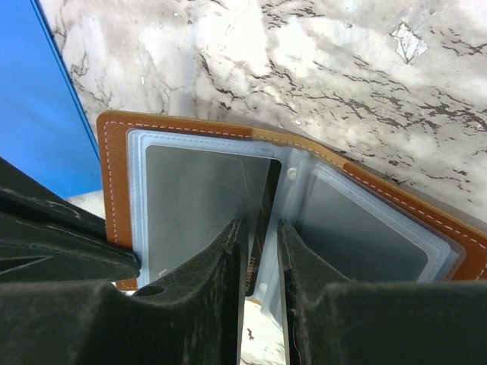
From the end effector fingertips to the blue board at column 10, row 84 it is 277 mm.
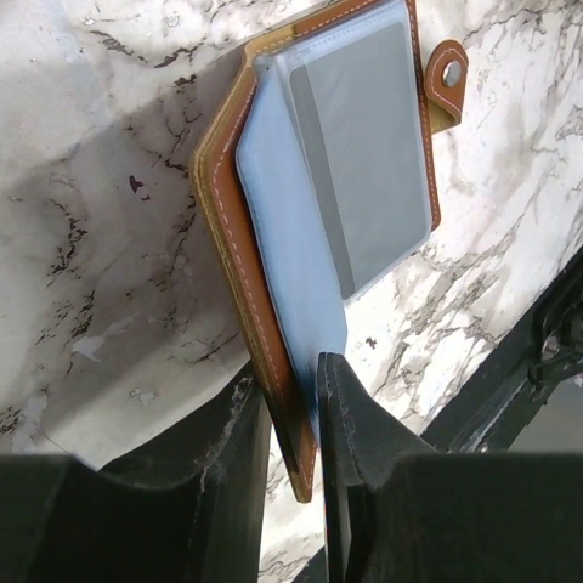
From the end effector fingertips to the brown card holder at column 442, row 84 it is 119 mm.
